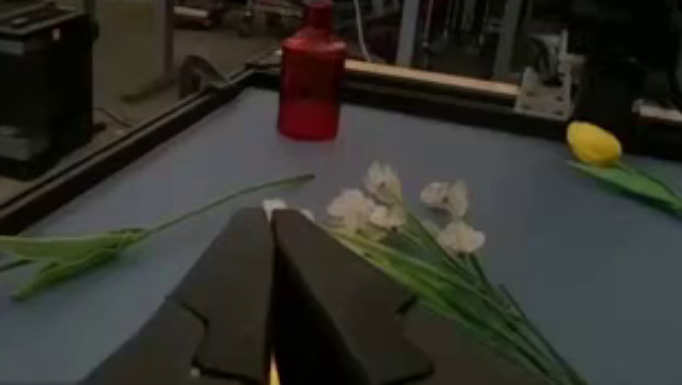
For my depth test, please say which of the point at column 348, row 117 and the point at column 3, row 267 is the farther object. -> the point at column 348, row 117
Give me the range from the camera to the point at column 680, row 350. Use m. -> 0.436 metres
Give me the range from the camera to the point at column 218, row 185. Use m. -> 0.559 metres
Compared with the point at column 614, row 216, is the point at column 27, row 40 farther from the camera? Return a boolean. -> true
